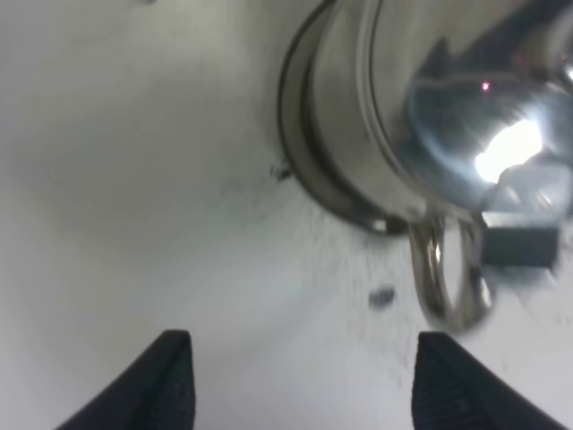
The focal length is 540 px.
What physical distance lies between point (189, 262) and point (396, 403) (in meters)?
0.10

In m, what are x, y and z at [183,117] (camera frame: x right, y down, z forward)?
(-0.039, -0.037, 0.199)

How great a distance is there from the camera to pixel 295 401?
0.712 ft

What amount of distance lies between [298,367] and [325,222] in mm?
59

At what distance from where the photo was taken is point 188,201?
20.3cm

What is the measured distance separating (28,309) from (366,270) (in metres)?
0.13

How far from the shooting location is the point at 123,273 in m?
0.20

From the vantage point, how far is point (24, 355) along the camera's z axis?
0.670ft

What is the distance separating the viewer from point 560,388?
228 millimetres

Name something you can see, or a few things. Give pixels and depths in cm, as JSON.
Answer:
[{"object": "handle", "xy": [448, 279], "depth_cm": 21.7}]

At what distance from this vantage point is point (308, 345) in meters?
0.21

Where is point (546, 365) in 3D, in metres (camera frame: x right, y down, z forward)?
(0.105, 0.061, 0.226)

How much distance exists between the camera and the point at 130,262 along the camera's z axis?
0.669 feet

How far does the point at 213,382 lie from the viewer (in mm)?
213

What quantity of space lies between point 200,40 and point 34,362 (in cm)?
13.4
